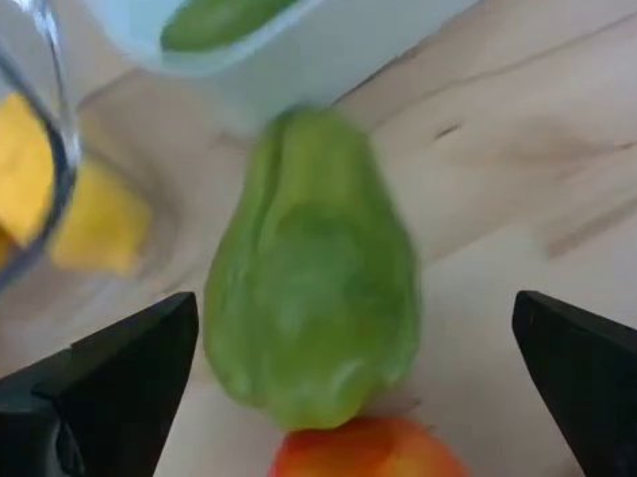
required lateral move for the green chayote seen at (x=311, y=280) ... Left
camera depth of the green chayote seen at (x=311, y=280) ... 11.9 cm
